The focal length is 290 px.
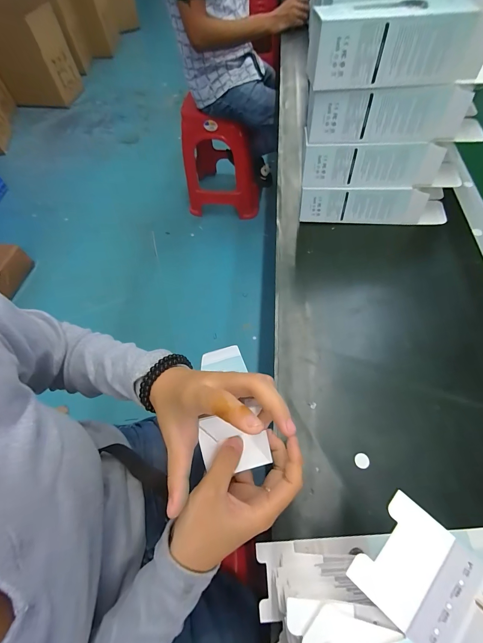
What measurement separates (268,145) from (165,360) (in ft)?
4.463

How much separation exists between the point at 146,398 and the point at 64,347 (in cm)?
12.4

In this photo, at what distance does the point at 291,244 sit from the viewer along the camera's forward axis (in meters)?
0.486

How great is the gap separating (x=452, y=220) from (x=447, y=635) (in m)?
0.512

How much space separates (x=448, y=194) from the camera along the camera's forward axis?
47.8 cm

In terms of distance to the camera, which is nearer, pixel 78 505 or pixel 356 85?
pixel 78 505

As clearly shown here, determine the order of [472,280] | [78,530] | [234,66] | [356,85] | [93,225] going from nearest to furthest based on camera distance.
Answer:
[78,530] → [356,85] → [472,280] → [234,66] → [93,225]

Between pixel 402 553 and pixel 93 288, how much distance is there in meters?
2.042

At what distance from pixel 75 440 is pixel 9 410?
0.226ft

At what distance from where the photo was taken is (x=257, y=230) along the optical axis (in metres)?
1.534

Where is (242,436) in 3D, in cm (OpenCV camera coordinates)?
(0.1, 10.5, 25.7)

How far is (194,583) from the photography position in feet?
0.694

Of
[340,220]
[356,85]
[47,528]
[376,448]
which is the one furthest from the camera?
[340,220]

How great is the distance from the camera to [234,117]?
47.26 inches

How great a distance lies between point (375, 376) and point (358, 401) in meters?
0.038

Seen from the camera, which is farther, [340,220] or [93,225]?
[93,225]

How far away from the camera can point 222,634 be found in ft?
1.228

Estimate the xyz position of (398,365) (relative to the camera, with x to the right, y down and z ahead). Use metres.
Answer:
(0.194, 0.056, 0.349)

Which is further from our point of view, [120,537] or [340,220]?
[340,220]

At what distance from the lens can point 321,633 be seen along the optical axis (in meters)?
0.147

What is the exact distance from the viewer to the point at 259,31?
0.995m

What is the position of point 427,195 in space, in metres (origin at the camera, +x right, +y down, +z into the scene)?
(0.281, -0.189, 0.438)

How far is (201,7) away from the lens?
3.046 feet
